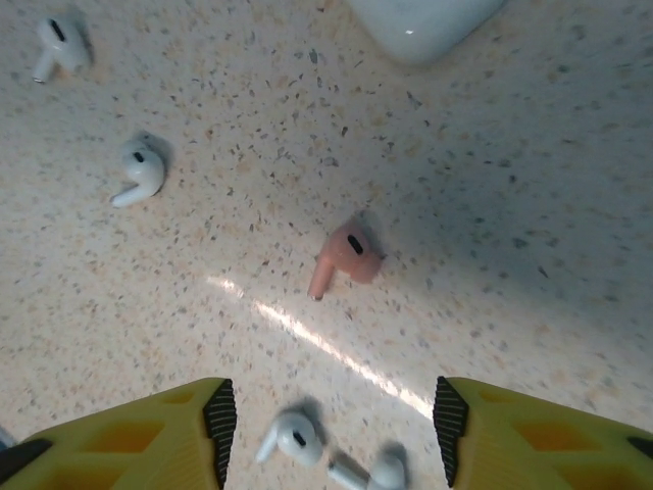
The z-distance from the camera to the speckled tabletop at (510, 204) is 13 cm.
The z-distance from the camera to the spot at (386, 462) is 15 cm.
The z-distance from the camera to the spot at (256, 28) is 15 cm.
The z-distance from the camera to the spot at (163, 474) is 6 cm.
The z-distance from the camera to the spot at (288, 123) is 15 cm.
